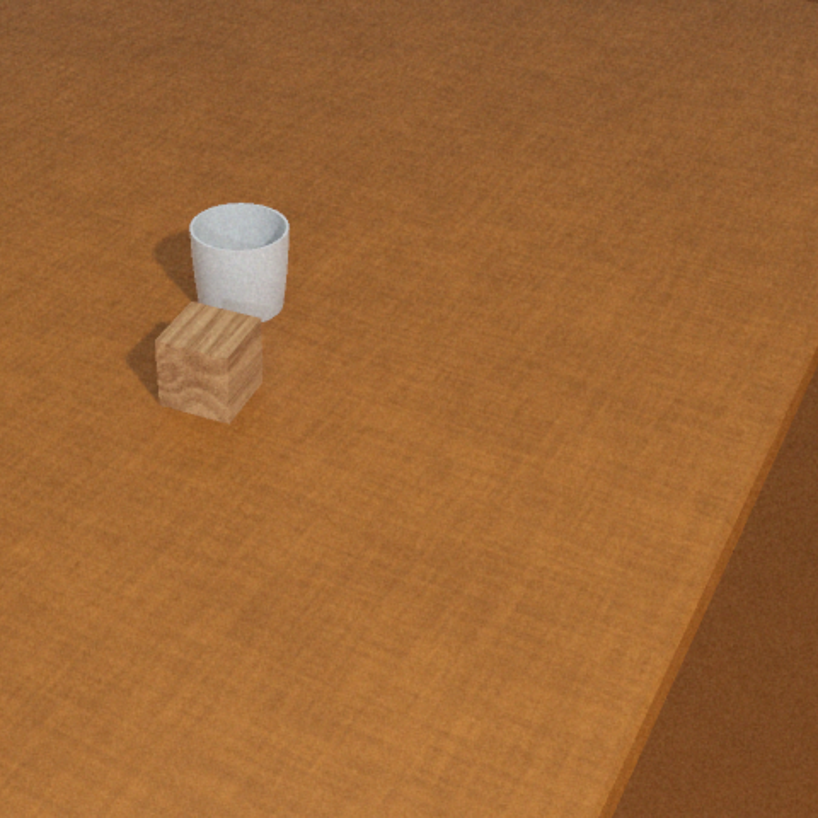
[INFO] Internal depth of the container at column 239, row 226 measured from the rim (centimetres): 3.5
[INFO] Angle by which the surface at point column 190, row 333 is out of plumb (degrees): 90
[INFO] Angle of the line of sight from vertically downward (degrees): 54
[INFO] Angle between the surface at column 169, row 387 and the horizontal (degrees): 90
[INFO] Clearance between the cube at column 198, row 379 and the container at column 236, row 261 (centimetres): 3.0
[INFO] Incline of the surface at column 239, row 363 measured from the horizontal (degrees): 90
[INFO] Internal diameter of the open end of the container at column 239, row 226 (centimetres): 4.0
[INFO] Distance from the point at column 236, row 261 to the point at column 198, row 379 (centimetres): 6.6
